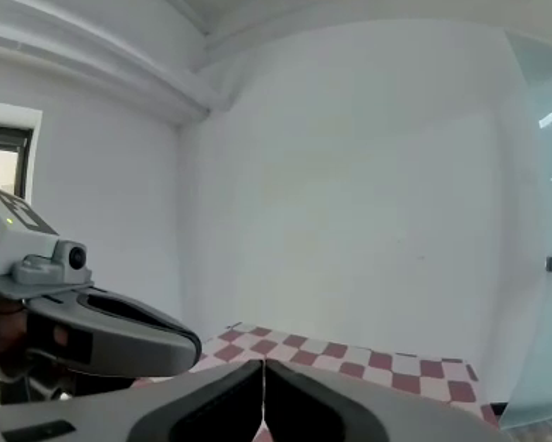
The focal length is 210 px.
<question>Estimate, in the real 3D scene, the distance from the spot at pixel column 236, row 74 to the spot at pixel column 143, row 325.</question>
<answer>about 188.6 cm</answer>
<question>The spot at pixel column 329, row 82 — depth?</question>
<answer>about 124.2 cm</answer>
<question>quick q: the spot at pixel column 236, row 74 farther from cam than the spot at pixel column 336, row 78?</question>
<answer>yes</answer>
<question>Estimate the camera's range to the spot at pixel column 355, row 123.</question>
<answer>about 117.9 cm</answer>
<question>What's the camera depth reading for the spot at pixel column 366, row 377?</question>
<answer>about 43.1 cm</answer>
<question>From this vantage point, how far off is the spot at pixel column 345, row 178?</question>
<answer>about 118.9 cm</answer>
